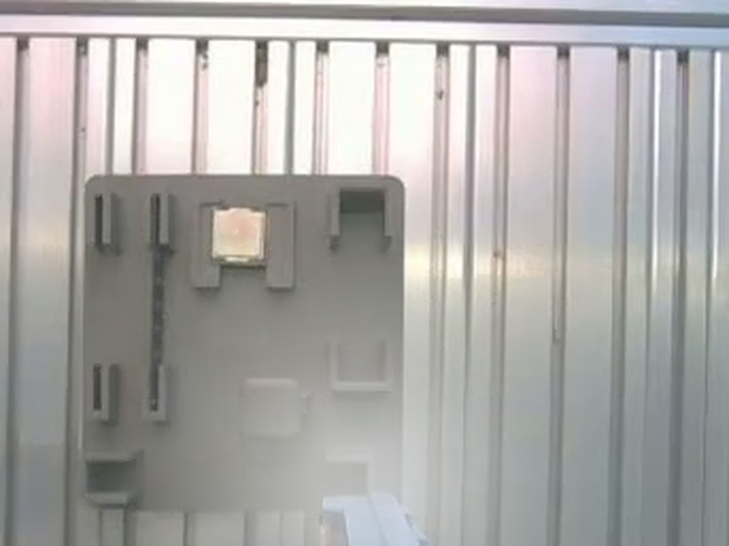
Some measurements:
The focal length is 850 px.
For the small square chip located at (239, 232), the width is 3 centimeters.
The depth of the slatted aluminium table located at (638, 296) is 55 centimeters.
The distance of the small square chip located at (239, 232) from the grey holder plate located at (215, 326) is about 6 centimeters.
